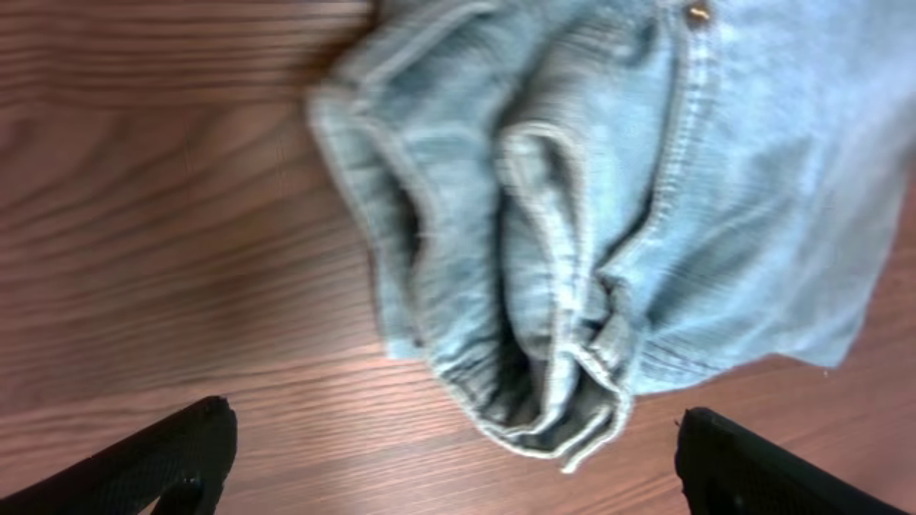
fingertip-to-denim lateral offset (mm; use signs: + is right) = 36
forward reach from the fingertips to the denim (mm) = 67
